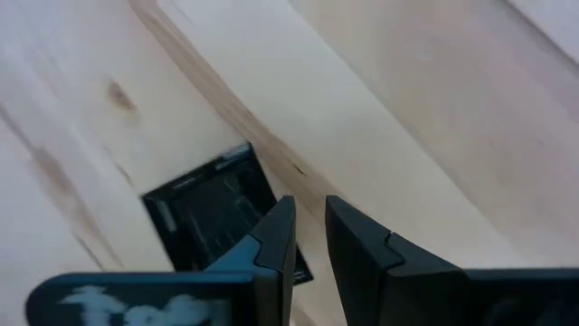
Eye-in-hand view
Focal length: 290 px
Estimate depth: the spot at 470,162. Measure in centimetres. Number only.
11.4
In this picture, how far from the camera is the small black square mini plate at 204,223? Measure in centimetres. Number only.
13.6
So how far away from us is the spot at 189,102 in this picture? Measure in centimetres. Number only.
14.3
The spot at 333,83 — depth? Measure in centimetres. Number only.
12.4
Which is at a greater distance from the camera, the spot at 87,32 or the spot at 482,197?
spot at 87,32
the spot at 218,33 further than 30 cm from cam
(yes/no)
no
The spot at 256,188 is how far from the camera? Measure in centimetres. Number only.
13.4
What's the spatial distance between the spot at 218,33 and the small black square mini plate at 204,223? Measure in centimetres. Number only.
8.7
